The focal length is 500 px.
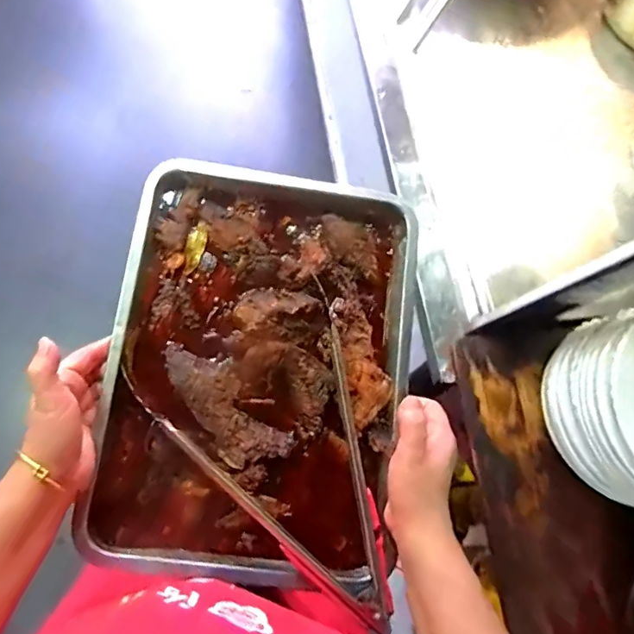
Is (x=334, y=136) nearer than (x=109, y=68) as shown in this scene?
Yes

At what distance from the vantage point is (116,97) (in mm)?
1757

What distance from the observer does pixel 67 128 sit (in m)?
1.72

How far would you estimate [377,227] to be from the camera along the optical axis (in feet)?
1.76

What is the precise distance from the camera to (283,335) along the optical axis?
49.5cm

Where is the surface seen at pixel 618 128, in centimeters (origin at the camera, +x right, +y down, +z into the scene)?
(50.5, -31.9, 84.6)

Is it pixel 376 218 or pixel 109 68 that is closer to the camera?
pixel 376 218

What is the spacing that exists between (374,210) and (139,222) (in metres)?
0.25

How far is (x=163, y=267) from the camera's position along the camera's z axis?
494mm

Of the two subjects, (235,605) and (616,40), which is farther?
(616,40)

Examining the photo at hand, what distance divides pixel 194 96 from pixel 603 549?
1789 mm

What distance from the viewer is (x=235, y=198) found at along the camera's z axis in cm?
51.9

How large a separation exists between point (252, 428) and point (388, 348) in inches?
6.22

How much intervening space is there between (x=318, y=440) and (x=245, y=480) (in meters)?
0.08

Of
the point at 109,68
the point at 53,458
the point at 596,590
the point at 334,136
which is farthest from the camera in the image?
the point at 109,68

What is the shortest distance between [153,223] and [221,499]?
0.904 ft

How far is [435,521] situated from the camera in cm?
41.8

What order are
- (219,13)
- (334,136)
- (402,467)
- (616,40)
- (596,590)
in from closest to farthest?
(402,467) < (596,590) < (616,40) < (334,136) < (219,13)

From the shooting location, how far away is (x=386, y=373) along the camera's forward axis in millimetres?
501

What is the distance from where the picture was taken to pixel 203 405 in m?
0.47

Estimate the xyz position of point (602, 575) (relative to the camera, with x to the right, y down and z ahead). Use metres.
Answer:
(0.325, 0.295, 0.604)

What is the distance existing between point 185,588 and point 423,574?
18.5 cm

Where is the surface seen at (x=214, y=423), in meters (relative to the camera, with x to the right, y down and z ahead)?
(-0.097, 0.100, 0.466)
